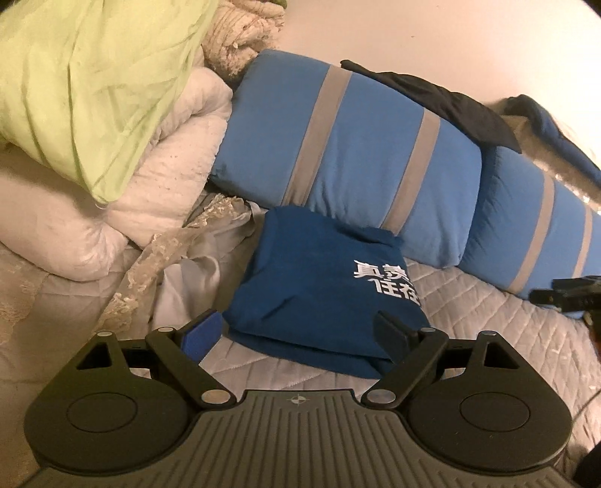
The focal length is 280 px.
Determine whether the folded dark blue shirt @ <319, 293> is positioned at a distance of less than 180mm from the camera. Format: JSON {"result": false}
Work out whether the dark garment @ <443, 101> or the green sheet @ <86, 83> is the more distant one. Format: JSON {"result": "dark garment"}
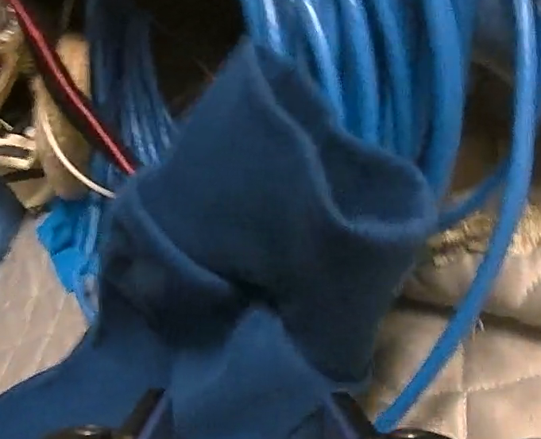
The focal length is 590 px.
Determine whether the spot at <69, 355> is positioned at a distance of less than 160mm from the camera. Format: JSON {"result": false}
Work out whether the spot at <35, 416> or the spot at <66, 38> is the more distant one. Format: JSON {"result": "spot at <66, 38>"}
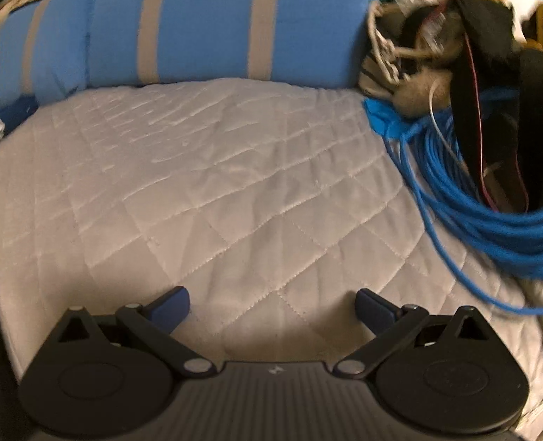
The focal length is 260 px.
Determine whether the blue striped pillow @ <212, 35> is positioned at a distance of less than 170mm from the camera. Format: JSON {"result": false}
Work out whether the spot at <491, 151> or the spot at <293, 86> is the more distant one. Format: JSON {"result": "spot at <293, 86>"}
